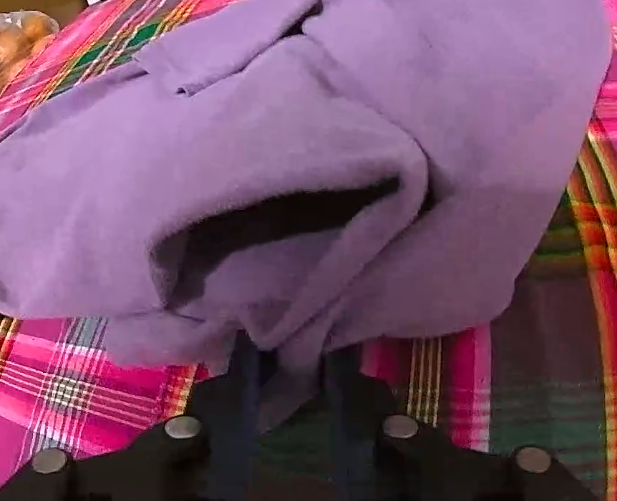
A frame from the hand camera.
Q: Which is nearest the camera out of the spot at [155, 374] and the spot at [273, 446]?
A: The spot at [273, 446], I think.
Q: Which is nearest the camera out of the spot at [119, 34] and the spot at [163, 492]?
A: The spot at [163, 492], I think.
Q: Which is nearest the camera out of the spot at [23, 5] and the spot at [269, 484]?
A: The spot at [269, 484], I think.
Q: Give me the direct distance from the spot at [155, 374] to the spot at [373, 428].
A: They're about 96 mm apart.
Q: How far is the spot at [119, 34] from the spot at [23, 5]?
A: They're about 966 mm apart.
